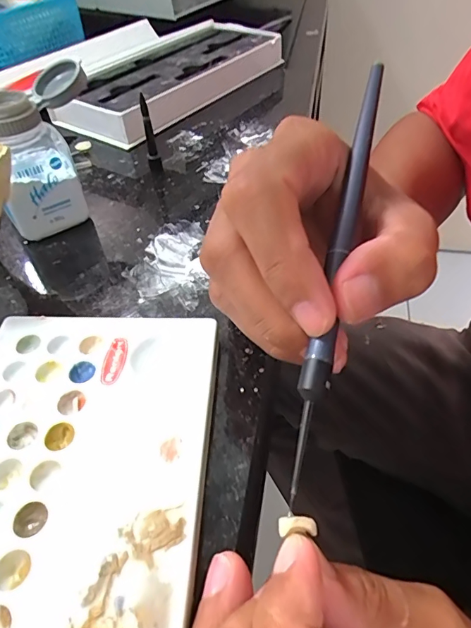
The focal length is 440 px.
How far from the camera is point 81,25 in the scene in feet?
1.837

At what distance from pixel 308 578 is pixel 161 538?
0.155 ft

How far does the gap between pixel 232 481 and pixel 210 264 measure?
0.244 feet

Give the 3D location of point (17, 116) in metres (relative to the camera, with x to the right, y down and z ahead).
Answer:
(-0.105, -0.095, 0.213)

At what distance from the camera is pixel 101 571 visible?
12.4 centimetres

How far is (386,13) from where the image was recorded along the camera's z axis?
0.896 meters

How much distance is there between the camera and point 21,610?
119 millimetres

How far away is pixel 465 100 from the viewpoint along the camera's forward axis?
303 millimetres

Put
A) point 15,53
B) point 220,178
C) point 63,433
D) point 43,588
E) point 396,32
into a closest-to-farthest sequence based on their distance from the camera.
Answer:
1. point 43,588
2. point 63,433
3. point 220,178
4. point 15,53
5. point 396,32

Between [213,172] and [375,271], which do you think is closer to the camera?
[375,271]

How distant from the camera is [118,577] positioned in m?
0.123

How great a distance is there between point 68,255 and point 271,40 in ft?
0.991

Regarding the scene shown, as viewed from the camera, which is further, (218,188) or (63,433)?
(218,188)

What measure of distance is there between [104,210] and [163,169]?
0.177ft

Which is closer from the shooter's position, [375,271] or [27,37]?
[375,271]

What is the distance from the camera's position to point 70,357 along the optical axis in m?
0.180

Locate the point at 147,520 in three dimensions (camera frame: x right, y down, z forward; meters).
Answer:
(-0.026, 0.062, 0.134)

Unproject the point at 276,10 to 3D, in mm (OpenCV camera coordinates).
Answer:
(68, -502, 734)

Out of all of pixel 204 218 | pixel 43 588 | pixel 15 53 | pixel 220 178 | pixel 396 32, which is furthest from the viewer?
pixel 396 32

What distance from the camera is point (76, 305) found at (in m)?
0.214

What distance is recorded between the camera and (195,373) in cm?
17.1

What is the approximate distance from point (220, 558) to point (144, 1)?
2.954ft

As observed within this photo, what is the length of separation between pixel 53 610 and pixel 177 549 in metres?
0.035
